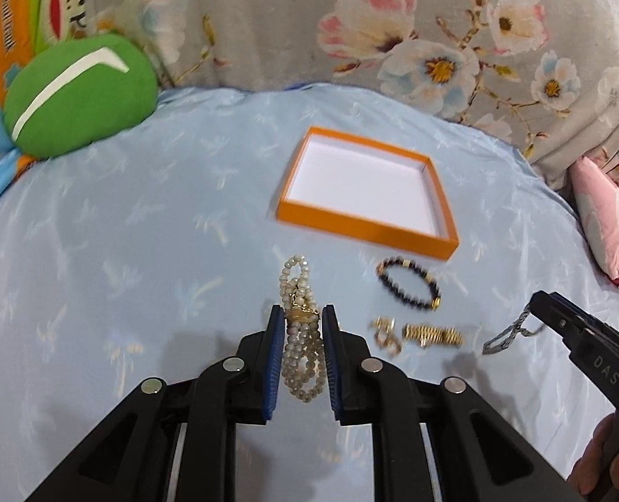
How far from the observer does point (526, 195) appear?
0.470 m

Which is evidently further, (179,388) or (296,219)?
(296,219)

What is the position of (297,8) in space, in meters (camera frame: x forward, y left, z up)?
(0.351, 0.017, 0.444)

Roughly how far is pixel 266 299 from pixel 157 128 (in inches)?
14.93

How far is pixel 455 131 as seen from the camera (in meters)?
0.502

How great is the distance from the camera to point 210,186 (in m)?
0.317

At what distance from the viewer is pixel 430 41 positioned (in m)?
0.376

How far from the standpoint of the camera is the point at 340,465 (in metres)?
0.145

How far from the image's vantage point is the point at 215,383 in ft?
0.215

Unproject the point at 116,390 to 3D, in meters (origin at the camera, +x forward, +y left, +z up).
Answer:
(0.146, 0.143, -0.106)

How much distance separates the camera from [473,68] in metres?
0.399

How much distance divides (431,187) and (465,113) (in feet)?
1.032

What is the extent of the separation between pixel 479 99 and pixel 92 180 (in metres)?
0.764

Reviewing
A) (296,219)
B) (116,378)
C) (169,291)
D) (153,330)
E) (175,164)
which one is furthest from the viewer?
(175,164)

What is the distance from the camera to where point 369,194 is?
357 millimetres

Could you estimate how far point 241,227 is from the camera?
28.0 centimetres

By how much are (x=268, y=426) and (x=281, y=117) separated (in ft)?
1.527

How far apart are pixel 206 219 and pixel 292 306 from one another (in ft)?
0.645

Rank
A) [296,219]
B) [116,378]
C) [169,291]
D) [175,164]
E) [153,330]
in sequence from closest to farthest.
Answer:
[116,378]
[153,330]
[169,291]
[296,219]
[175,164]

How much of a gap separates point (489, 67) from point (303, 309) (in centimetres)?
62.1

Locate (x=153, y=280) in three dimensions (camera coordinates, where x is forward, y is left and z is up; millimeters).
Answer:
(218, 141, -28)

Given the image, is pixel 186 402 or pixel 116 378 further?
pixel 116 378

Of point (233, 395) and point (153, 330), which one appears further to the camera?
point (153, 330)
